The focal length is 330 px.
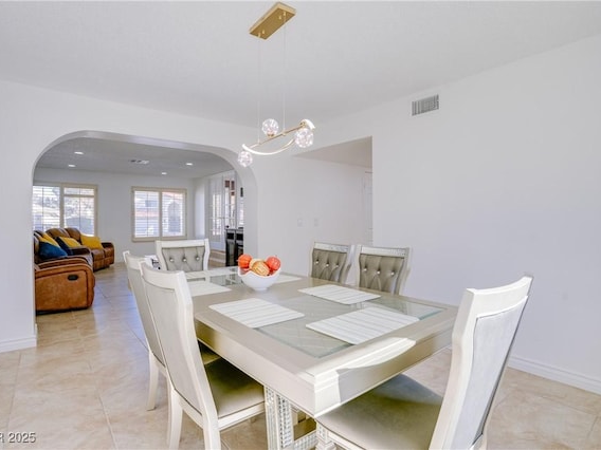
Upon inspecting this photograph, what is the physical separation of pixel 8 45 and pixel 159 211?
24.8ft

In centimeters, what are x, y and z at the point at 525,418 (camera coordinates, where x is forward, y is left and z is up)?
(190, -132, -114)

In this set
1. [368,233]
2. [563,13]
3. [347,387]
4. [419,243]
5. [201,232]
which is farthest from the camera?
[201,232]

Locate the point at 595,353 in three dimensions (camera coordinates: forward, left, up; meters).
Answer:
(2.21, -2.03, -0.88)

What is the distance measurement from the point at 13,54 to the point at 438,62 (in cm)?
325

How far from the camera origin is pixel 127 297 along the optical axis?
509cm

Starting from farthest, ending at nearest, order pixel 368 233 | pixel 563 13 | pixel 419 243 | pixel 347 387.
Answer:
pixel 368 233
pixel 419 243
pixel 563 13
pixel 347 387

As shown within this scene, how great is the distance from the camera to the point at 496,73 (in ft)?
8.87

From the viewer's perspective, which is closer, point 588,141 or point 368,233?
point 588,141

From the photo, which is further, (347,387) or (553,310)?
(553,310)

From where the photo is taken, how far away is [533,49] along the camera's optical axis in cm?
239

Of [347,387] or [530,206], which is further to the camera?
[530,206]

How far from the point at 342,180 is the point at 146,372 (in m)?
3.96

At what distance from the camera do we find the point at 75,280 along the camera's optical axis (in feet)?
14.3

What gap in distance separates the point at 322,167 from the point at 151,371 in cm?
389

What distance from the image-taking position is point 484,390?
947 mm

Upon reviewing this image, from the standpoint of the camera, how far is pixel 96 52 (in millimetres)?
2517

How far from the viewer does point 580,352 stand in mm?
2272

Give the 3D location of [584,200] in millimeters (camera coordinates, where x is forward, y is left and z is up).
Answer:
(2250, -1990, 174)

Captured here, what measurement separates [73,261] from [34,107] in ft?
6.95

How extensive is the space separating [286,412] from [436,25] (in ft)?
7.84

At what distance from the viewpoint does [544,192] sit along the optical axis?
244 cm

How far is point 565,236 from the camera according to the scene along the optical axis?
7.67 feet
